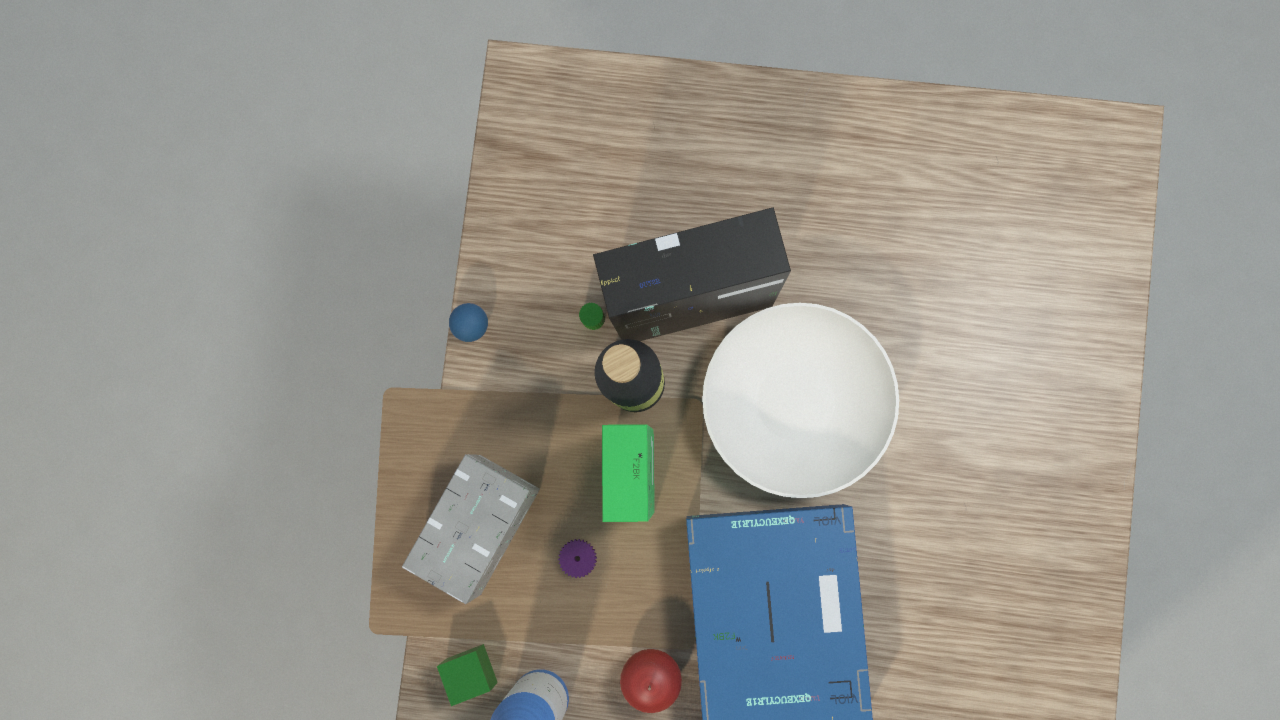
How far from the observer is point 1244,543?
1962 mm

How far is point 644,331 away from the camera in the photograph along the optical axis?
104.1cm

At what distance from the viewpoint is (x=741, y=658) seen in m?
1.015

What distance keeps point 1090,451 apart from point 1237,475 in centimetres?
110.9

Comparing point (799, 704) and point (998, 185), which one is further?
point (998, 185)

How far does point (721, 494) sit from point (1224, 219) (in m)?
1.429

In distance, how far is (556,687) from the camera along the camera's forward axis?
1042 mm

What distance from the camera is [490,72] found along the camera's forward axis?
3.758 feet

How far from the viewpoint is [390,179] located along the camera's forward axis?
2.102 meters

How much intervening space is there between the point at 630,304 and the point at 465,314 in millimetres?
249

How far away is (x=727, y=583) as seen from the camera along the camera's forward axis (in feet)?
3.354

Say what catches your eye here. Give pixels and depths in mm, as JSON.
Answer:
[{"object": "block", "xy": [467, 675], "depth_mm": 1047}, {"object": "cap", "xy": [592, 316], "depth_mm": 1086}]

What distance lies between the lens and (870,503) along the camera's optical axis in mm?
1085

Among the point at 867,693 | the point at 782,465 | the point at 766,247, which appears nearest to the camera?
the point at 766,247

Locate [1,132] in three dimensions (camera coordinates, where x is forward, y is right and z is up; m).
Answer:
(2.149, -1.275, 0.454)

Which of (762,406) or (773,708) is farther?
(762,406)

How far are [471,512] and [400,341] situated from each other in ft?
3.621

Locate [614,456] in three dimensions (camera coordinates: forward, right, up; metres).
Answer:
(0.933, -0.022, -0.084)
